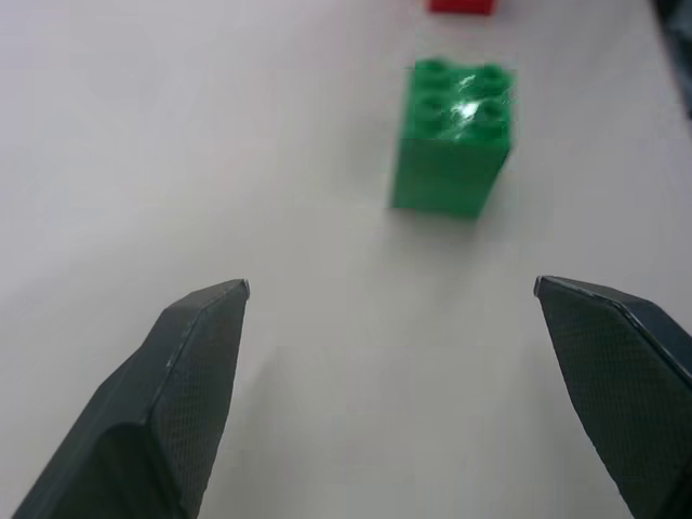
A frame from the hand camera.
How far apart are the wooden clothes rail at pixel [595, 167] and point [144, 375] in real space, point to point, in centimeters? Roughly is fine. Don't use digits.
not in view

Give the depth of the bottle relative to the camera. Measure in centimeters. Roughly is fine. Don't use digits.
no bottle in view

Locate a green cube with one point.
[451, 137]

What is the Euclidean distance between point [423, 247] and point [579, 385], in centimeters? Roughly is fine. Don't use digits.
seven centimetres

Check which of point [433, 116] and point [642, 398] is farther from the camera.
point [433, 116]

